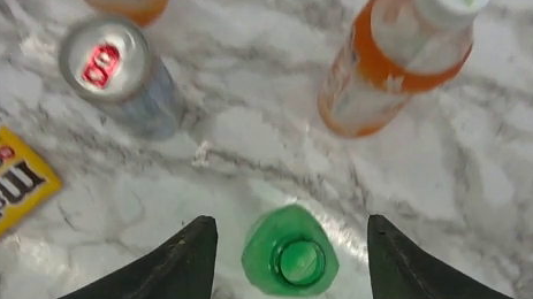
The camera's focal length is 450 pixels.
Is the orange bottle @ [410, 43] within 0.2 m of the gripper fingertips along a straight line? Format: JSON
Answer:
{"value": true}
To end up at the orange bottle @ [410, 43], should the green bottle @ [289, 258] be nudged left or right? Format: JSON
Answer:
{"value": "right"}
As the frame is displayed, does the orange bottle @ [410, 43] sit down or up from the green bottle @ [289, 258]? Format: JSON
Answer:
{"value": "up"}
If the gripper travels 0.06 m the way it's pointing, do its fingertips pass the point level with the green bottle @ [289, 258]? Format: JSON
Answer:
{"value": true}
